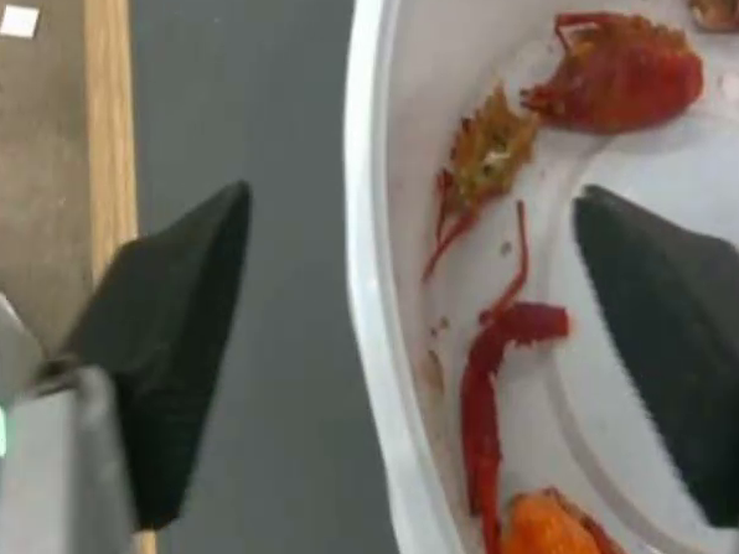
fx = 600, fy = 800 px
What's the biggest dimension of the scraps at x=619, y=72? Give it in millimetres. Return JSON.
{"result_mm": 46}
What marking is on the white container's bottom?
a curved, circular ridge
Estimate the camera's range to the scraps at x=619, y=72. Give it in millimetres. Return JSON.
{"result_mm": 195}
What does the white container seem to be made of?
It seems to be made of plastic.
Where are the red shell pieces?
inside the white container
